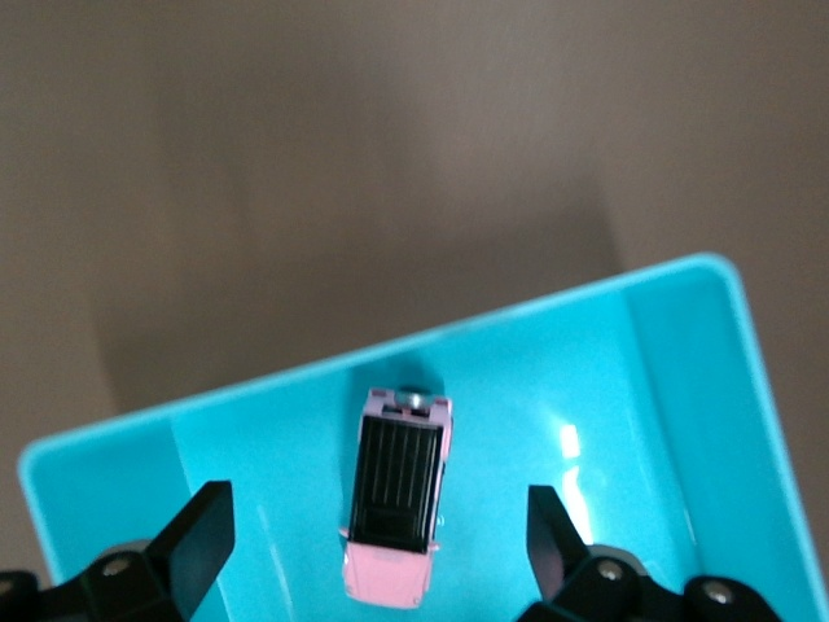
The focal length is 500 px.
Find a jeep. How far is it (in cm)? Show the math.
Pixel: (398, 499)
Opposite edges: (354, 493), (436, 505)
Size in the image = sqrt((436 - 354)^2 + (505 - 493)^2) = 83 px
Actual size: about 4.5 cm
Distance from the camera = focal length * actual size / size in the image = 500 * 4.5 / 83 = 27.1 cm
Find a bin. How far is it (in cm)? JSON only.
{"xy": [610, 388], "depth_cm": 30.3}
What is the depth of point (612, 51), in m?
0.29
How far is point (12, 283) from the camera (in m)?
0.33
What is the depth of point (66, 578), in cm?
22.2
